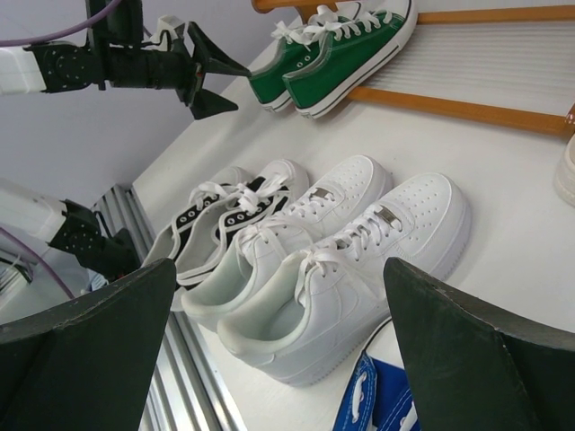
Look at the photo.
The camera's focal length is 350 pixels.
Operator: A list of the two items meant to run from right to left was accidentally written left to right. Which item heads that mistaken list, the blue shoe located at (x=378, y=401) or the plain white shoe located at (x=563, y=181)?
Robot: The blue shoe
Operator: Which side edge of the image, right or left, would the plain white shoe located at (x=563, y=181) reach if pushed sideways along the longest route out?
Robot: Left
Operator: Sorting by position in the frame with the lowest in the image listed first, which of the plain white shoe located at (x=563, y=181) or the blue shoe located at (x=378, y=401) comes first?
Robot: The blue shoe
